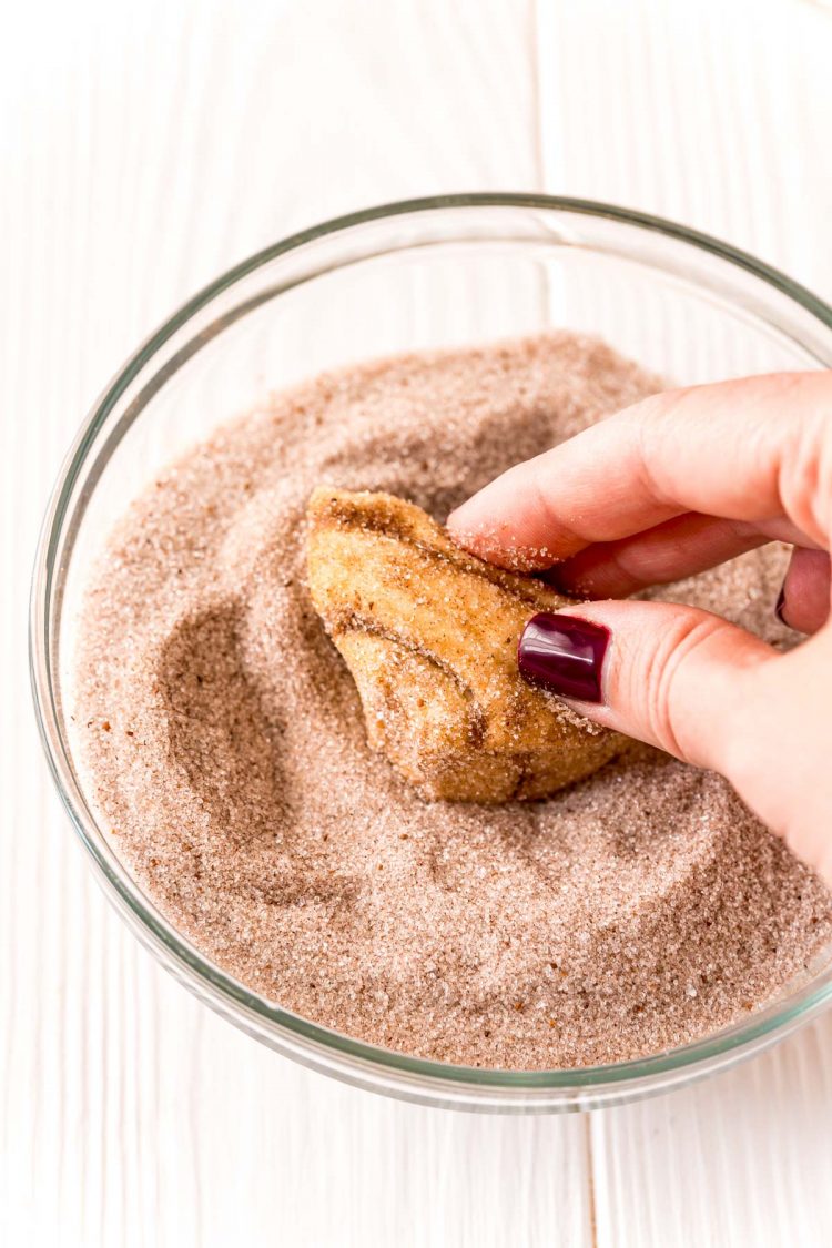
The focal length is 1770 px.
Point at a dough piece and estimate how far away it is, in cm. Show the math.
Location: (440, 656)
Edges: (318, 490), (545, 795)
Apparent size = sqrt((545 - 318)^2 + (795 - 490)^2) = 380 px
Real size: about 5.8 cm
Distance from the camera = focal length * real size / apparent size = 1770 * 5.8 / 380 = 27.0 cm
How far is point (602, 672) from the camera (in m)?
0.256
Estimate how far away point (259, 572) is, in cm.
28.1
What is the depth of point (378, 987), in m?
0.260
